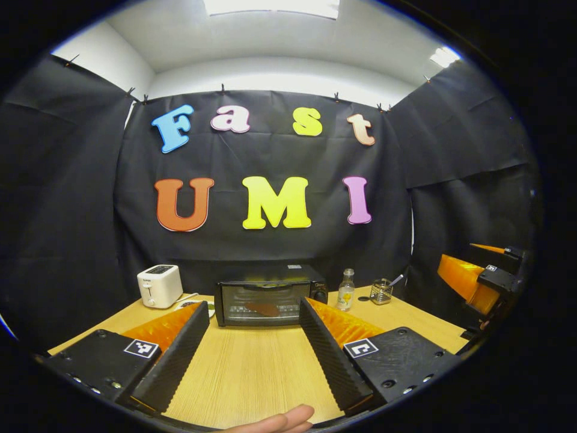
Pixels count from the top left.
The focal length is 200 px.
> Where along the depth axis is the point at <395, 254>, counting from the camera? I need it in centimeters.
97.5
> Give the depth of the oven at pixel <265, 297> relative to the camera. I need it in centimeters.
49.3
> Give me the depth of the toaster at pixel <158, 285>. I need it in centimeters.
50.4
> Is the distance from the camera to the point at <312, 211> greater than the distance to the bottle at pixel <346, 290>? True or false?
True.
